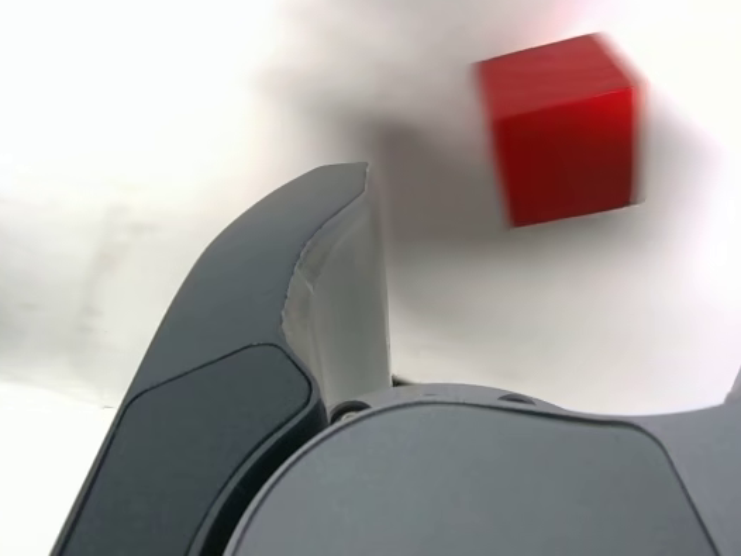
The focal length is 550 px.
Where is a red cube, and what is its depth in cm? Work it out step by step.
Position in the image: (561, 102)
Endpoints: (493, 143), (637, 115)
Apparent size = √((637 − 493)² + (143 − 115)²) = 147 px
Physical size ≈ 3.7 cm
Distance = focal length × physical size ÷ apparent size = 550 × 3.7 ÷ 147 = 13.8 cm
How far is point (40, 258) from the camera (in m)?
0.24
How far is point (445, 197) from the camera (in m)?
0.21
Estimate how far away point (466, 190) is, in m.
0.21
